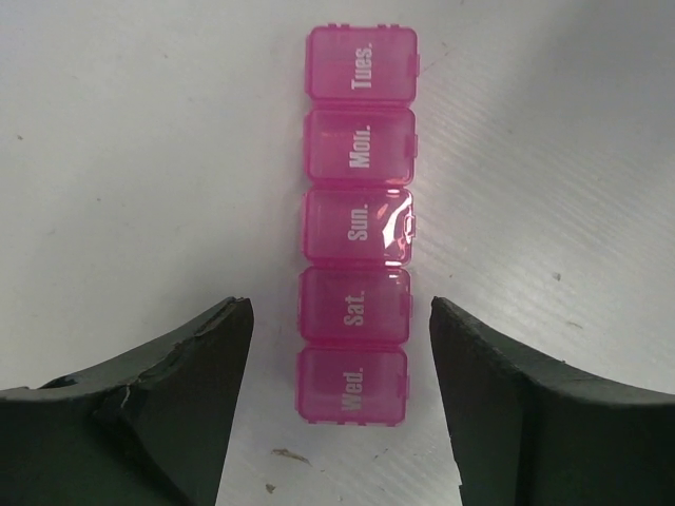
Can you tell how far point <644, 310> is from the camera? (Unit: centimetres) Looks like 16 centimetres.
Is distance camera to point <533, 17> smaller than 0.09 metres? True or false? false
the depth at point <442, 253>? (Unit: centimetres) Looks like 17 centimetres.
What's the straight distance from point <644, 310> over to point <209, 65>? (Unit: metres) Just about 0.20 metres.
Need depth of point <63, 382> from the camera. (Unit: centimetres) Close to 7 centimetres.
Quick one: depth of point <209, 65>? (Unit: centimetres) It's about 17 centimetres away.
